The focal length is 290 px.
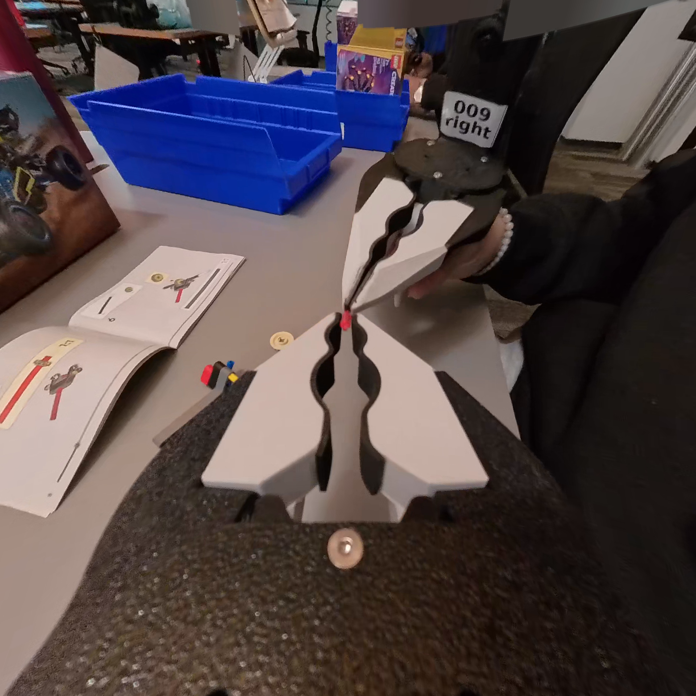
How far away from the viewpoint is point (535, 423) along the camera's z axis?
0.755ft

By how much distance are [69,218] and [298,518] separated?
14.68 inches

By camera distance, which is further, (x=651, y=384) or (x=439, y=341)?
(x=439, y=341)

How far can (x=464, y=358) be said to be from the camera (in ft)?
0.827

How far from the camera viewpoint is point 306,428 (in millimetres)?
77

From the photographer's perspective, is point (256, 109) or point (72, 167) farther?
point (256, 109)

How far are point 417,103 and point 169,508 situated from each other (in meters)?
1.222

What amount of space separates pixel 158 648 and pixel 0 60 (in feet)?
2.265

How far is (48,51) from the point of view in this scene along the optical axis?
162.87 inches

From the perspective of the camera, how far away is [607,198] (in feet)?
7.473

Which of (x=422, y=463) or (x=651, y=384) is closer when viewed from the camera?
(x=422, y=463)

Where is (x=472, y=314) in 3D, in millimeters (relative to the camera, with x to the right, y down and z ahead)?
(122, -33, 288)

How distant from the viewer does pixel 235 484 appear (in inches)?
2.51

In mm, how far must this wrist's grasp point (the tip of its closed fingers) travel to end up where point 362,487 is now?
106

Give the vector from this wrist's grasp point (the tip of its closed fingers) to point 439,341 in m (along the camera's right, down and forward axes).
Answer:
(0.082, 0.008, 0.111)

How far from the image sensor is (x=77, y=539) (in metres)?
0.161

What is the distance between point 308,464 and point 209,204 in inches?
18.03

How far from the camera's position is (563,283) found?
11.26 inches

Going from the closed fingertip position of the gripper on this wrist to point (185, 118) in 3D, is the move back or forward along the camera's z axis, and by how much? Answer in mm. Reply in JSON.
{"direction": "forward", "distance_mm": 180}

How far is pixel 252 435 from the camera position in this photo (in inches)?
2.94

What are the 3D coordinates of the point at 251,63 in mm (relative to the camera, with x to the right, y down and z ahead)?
(-1001, -2962, 3037)

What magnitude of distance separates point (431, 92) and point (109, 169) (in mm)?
872

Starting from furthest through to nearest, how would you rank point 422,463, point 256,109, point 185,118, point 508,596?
point 256,109 → point 185,118 → point 422,463 → point 508,596

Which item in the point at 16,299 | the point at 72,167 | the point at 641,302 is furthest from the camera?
the point at 72,167

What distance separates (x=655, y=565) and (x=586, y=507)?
0.035 meters

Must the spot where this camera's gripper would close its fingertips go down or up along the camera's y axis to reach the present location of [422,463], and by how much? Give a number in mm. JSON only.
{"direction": "down", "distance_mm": 41}

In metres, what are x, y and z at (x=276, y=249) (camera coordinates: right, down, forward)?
(-0.085, -0.117, 0.348)
